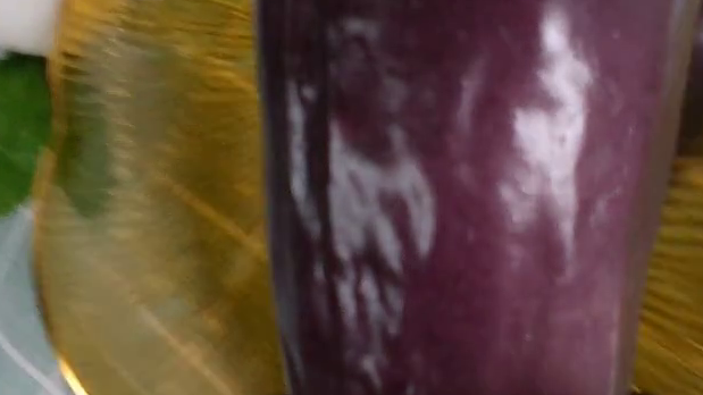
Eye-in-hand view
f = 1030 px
[INFO] nearest to cam (the point at x=679, y=297|the point at x=325, y=282): The point at x=325, y=282.
[INFO] the point at x=325, y=320 camera range: 0.089 m.
[INFO] distance camera to the point at x=94, y=270: 0.307 m.
[INFO] depth excess of the point at x=122, y=27 over the point at x=517, y=353: 0.245 m.
[INFO] measured depth of the point at x=224, y=376: 0.294 m.
[INFO] the point at x=325, y=282–the point at x=679, y=297 distance: 0.176 m.
[INFO] the point at x=325, y=320 ↔ the point at x=94, y=270 distance: 0.230 m.
